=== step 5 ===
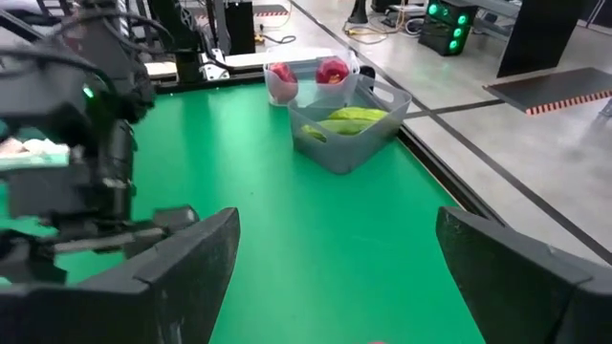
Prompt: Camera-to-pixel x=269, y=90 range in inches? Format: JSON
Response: {"estimate_in": 26}

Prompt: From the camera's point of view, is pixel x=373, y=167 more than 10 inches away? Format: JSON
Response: {"estimate": true}

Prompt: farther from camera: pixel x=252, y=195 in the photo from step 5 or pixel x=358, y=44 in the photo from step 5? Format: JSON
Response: {"estimate": "pixel x=358, y=44 in the photo from step 5"}

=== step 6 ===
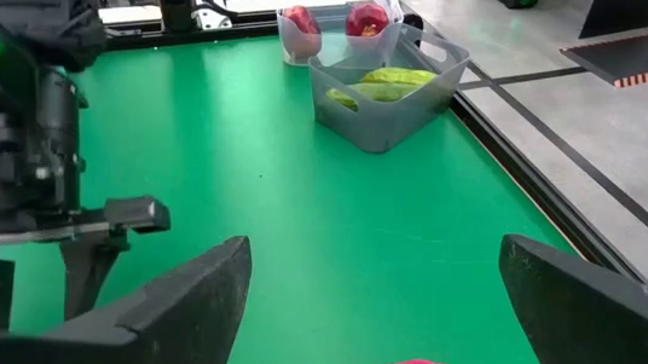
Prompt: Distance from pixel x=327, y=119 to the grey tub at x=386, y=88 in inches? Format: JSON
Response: {"estimate_in": 4}

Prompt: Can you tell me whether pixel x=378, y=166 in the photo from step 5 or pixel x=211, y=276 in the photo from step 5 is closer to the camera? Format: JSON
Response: {"estimate": "pixel x=211, y=276 in the photo from step 5"}

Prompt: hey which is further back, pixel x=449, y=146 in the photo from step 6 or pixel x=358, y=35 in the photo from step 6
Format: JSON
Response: {"estimate": "pixel x=358, y=35 in the photo from step 6"}

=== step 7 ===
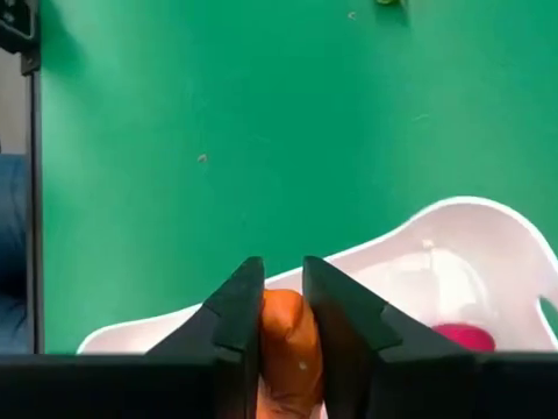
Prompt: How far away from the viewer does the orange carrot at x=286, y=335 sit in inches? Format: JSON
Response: {"estimate_in": 3}

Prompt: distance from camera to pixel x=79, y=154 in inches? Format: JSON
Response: {"estimate_in": 12}

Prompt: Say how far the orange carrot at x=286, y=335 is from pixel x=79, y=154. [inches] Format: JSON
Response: {"estimate_in": 11}

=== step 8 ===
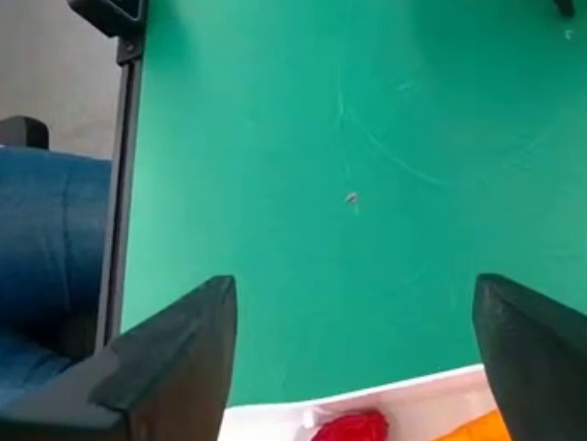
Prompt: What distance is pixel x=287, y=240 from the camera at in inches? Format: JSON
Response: {"estimate_in": 12}

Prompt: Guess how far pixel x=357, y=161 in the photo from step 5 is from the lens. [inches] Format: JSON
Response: {"estimate_in": 20}

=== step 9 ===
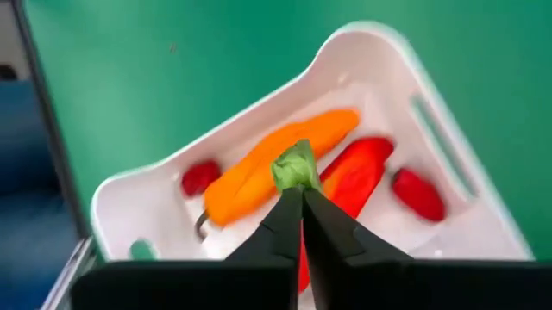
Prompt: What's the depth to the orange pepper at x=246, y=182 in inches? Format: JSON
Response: {"estimate_in": 8}

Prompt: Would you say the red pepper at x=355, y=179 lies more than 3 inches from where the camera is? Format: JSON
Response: {"estimate": true}

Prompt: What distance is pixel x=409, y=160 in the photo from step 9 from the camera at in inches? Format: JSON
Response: {"estimate_in": 7}

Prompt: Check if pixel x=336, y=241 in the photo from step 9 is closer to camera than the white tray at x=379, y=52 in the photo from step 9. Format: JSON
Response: {"estimate": true}

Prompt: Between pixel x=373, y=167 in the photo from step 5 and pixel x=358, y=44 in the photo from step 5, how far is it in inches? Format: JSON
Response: {"estimate_in": 133}

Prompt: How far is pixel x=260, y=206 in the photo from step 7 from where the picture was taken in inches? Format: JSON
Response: {"estimate_in": 10}

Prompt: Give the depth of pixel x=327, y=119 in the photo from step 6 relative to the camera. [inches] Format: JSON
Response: {"estimate_in": 21}

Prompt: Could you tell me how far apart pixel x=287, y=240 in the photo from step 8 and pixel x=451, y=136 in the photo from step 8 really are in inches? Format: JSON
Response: {"estimate_in": 4}

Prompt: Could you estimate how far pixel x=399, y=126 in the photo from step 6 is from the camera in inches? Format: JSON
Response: {"estimate_in": 19}

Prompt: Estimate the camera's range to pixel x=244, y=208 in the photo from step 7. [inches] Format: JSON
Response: {"estimate_in": 10}

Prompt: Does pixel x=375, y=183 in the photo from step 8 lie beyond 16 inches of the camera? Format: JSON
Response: {"estimate": false}

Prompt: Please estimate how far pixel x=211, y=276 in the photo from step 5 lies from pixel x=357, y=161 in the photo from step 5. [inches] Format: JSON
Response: {"estimate_in": 17}

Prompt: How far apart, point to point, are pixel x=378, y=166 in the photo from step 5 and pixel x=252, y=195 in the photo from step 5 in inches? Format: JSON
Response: {"estimate_in": 8}

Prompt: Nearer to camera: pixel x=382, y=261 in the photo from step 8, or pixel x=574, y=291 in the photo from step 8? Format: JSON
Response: {"estimate": "pixel x=574, y=291 in the photo from step 8"}

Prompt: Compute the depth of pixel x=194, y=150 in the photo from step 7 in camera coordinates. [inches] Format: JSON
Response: {"estimate_in": 10}

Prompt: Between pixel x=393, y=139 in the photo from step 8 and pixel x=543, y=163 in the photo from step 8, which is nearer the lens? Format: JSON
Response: {"estimate": "pixel x=543, y=163 in the photo from step 8"}

